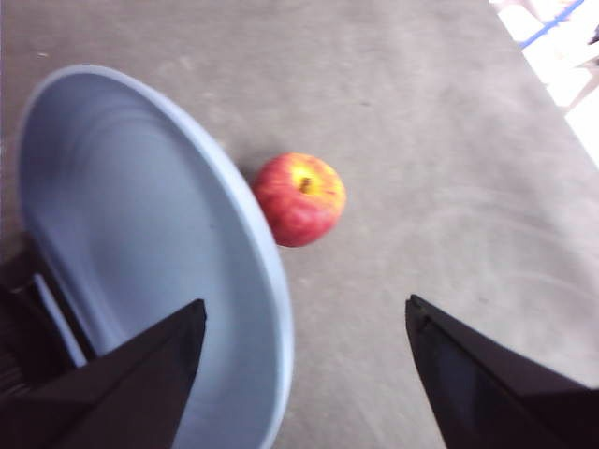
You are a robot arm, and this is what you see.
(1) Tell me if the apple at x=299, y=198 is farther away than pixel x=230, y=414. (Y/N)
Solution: Y.
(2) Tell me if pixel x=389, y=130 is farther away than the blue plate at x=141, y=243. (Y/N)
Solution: Y.
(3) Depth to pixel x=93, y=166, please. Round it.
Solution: Approximately 22 centimetres.
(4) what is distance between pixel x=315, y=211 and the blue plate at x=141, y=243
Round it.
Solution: Approximately 14 centimetres.
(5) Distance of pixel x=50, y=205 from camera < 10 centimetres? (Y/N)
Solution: N.
